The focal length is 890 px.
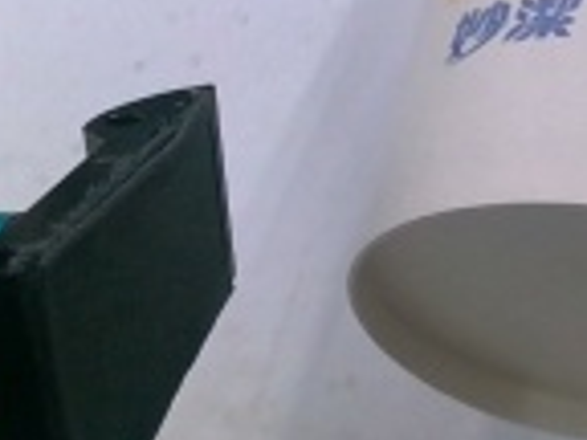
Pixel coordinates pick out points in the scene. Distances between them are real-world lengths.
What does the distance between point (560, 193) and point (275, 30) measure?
259 mm

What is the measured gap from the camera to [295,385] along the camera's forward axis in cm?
23.4

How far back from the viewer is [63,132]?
1.007ft

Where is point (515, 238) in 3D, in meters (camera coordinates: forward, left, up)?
(0.088, -0.023, -0.002)

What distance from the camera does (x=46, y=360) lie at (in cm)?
7.4

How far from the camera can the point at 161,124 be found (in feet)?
0.317

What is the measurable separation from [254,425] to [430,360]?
0.401ft

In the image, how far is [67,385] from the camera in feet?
0.249

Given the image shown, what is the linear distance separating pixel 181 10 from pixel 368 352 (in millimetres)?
170

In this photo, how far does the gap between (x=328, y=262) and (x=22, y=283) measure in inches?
7.45

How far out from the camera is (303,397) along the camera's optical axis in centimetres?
23.2

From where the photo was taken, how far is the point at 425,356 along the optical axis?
11.3cm

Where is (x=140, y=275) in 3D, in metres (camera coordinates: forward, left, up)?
(0.087, 0.013, -0.005)

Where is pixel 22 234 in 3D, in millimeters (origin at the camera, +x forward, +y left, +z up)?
(77, 21, -1)

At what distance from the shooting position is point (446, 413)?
0.732 feet

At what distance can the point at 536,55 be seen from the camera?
95mm
